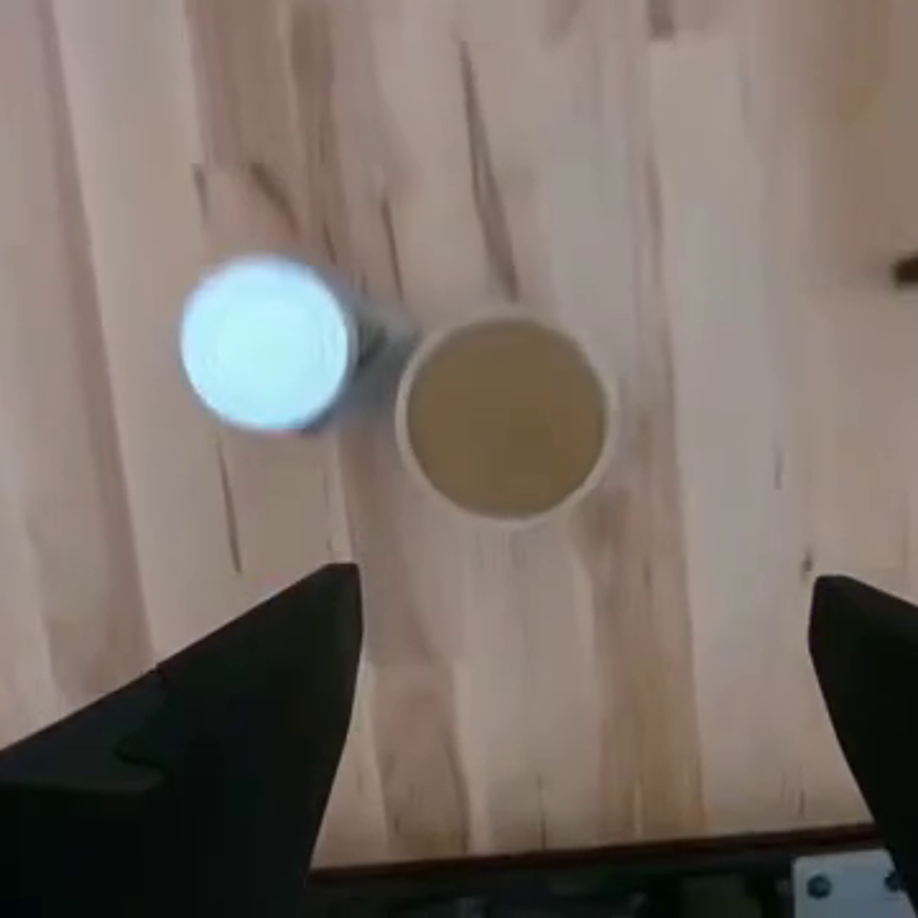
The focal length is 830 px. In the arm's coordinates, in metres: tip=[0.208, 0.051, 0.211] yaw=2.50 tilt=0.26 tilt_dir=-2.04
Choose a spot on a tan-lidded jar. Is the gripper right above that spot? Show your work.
Tan-lidded jar: at (503, 414)
Going straight down, the gripper lands at: (574, 492)
Gap right in the picture: about -0.019 m
Gap up in the picture: about 0.020 m
Picture right, in the arm's axes = (cos(yaw), sin(yaw)) = (cos(2.50), sin(2.50)) = (-0.801, 0.598)
Picture up, in the arm's axes = (-sin(yaw), cos(yaw)) = (-0.598, -0.801)
Move = gap right * picture right + gap up * picture up = -0.019 * (-0.801, 0.598) + 0.020 * (-0.598, -0.801) = (0.003, -0.027) m
Goal = tip + move = (0.208, 0.051) + (0.003, -0.027) = (0.211, 0.024) m
Distance to move = sqrt(0.003^2 + (-0.027)^2) = 0.027 m
Lined up (within 0.02 m)? 0.027 >= 0.02, so no
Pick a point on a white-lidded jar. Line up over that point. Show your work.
White-lidded jar: at (269, 345)
Going straight down, the gripper lands at: (574, 492)
Gap right in the picture: about -0.081 m
Gap up in the picture: about 0.038 m
Picture right, in the arm's axes = (cos(yaw), sin(yaw)) = (cos(2.50), sin(2.50)) = (-0.801, 0.598)
Picture up, in the arm's axes = (-sin(yaw), cos(yaw)) = (-0.598, -0.801)
Move = gap right * picture right + gap up * picture up = -0.081 * (-0.801, 0.598) + 0.038 * (-0.598, -0.801) = (0.042, -0.079) m
Goal = tip + move = (0.208, 0.051) + (0.042, -0.079) = (0.250, -0.028) m
Distance to move = sqrt(0.042^2 + (-0.079)^2) = 0.089 m
Lined up to begin with (within 0.02 m)? 0.089 >= 0.02, so no
